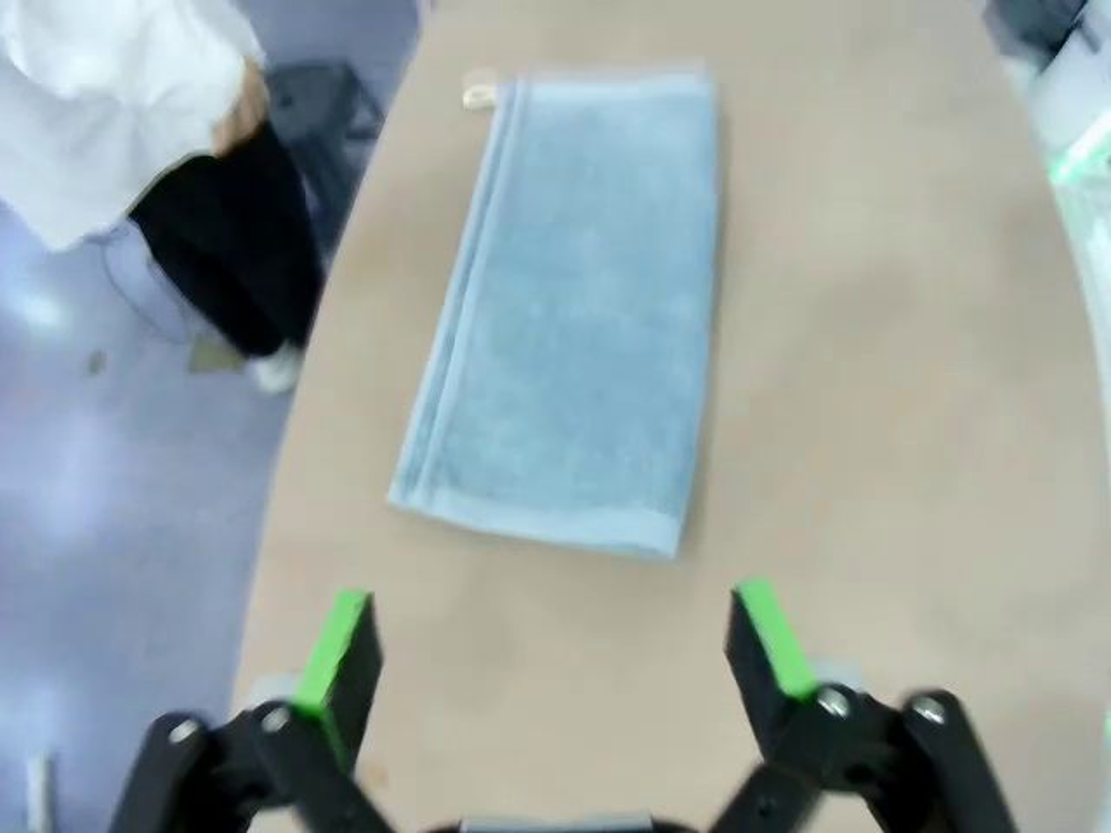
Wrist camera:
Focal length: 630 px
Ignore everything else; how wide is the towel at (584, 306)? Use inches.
Roughly 7.0 inches.
